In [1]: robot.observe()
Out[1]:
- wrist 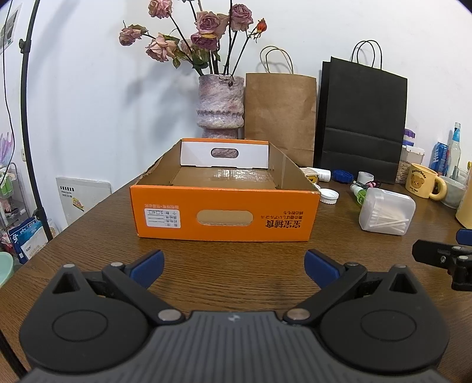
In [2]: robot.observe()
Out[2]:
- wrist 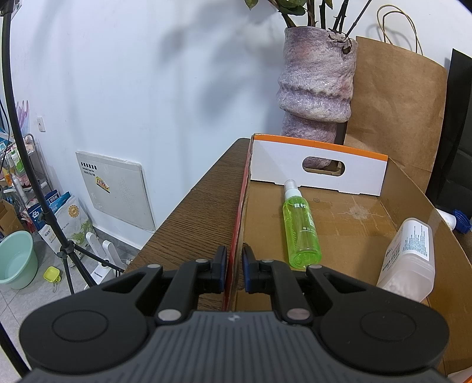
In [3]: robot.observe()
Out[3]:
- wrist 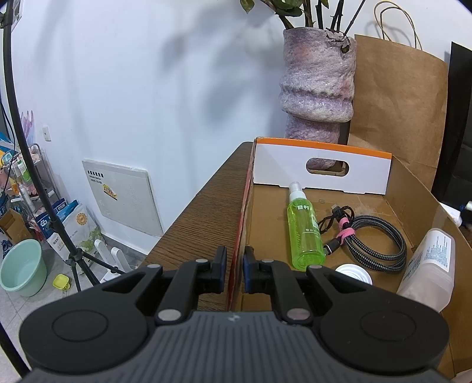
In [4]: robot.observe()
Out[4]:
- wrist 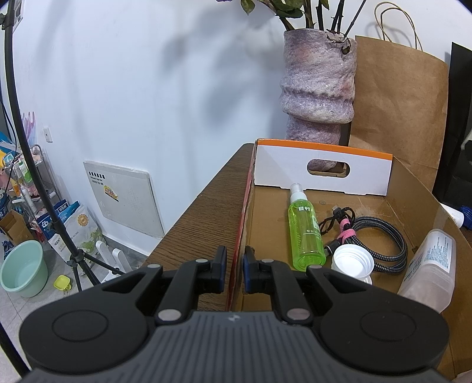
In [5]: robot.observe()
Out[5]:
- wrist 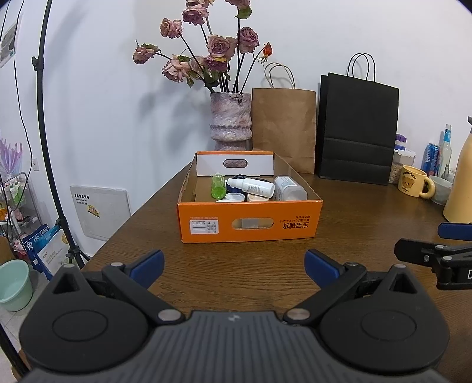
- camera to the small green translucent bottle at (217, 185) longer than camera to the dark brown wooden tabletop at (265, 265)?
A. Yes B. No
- A. Yes
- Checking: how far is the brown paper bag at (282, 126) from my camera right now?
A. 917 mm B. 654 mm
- B. 654 mm
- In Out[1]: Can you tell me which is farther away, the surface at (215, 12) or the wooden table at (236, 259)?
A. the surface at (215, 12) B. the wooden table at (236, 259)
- A. the surface at (215, 12)
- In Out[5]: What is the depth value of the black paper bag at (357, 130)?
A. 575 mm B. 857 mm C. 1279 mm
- A. 575 mm
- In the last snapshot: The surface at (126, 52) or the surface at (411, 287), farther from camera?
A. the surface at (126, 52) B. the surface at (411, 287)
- A. the surface at (126, 52)
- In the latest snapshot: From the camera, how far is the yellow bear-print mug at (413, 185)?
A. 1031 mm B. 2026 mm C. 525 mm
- C. 525 mm
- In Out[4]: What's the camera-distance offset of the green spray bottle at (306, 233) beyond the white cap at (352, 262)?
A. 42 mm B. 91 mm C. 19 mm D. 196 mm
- A. 42 mm
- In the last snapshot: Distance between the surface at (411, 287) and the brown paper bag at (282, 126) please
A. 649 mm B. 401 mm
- A. 649 mm
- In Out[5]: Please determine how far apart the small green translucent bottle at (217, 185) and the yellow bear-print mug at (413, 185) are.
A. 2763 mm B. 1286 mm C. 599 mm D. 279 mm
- C. 599 mm
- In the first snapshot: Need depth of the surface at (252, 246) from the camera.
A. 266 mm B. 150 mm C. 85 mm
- A. 266 mm
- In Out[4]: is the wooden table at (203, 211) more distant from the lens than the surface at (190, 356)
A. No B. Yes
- B. Yes
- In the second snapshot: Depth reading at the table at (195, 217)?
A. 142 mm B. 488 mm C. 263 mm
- C. 263 mm
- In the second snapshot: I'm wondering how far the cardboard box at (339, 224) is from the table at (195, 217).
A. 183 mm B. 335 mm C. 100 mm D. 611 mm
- A. 183 mm
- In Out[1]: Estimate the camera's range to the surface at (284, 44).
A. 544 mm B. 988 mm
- A. 544 mm
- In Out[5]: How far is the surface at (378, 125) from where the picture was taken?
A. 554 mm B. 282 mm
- A. 554 mm
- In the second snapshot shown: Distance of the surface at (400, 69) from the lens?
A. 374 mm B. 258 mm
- B. 258 mm
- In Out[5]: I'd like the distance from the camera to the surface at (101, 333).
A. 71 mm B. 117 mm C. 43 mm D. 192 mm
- C. 43 mm
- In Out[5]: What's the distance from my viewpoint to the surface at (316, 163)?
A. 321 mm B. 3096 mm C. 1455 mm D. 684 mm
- D. 684 mm
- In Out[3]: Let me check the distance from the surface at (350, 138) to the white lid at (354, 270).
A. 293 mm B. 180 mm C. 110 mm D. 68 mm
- A. 293 mm
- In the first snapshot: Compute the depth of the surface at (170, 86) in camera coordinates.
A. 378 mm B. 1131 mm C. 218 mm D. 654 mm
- D. 654 mm
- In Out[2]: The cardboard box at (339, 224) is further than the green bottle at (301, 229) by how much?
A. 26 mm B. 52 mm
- B. 52 mm
